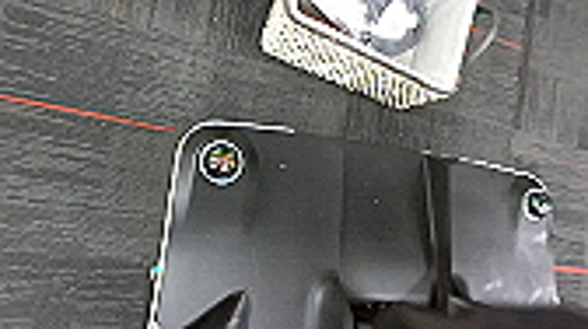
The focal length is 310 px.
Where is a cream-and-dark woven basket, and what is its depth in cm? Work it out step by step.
Position in the image: (404, 82)
Opposite edges: (271, 54), (460, 54)
Apparent size = 460 − 271 = 189 px
True size ≈ 39.4 cm
Distance from the camera = focal length × true size ÷ apparent size = 310 × 39.4 ÷ 189 = 64.6 cm
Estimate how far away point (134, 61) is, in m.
0.61
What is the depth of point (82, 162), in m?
0.59
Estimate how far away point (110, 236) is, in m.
0.60
